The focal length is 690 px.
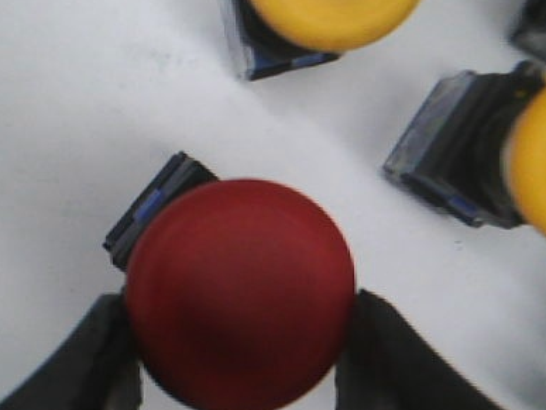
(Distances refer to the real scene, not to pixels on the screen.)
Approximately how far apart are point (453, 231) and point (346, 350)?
0.107 meters

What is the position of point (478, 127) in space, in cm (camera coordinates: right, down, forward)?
(5.2, -2.0, 17.9)

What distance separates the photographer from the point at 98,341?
10.4cm

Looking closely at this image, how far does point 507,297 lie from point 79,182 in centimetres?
14.0

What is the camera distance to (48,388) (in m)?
0.088

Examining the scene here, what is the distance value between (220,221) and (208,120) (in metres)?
0.093

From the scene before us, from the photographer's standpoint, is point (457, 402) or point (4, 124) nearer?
point (457, 402)

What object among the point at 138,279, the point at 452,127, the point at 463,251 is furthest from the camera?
the point at 463,251

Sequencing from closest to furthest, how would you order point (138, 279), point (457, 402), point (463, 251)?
1. point (457, 402)
2. point (138, 279)
3. point (463, 251)

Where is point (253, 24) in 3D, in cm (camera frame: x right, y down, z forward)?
(-0.5, -4.4, 16.9)

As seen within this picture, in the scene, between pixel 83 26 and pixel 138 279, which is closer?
pixel 138 279

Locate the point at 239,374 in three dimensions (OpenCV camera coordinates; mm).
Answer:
(-6, 29, 119)

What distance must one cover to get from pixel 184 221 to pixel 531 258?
0.492ft

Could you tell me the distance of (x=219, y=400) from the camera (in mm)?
119

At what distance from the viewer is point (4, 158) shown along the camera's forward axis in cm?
19.5

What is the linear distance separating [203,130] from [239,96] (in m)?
0.015

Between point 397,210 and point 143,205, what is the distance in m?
0.080

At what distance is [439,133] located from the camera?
0.192 metres

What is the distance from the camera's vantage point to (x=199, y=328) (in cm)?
11.7

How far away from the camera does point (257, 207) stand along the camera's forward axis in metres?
0.118

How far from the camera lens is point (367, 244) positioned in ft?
0.718

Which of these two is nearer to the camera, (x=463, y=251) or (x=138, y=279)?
(x=138, y=279)

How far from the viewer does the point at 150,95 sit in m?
0.200
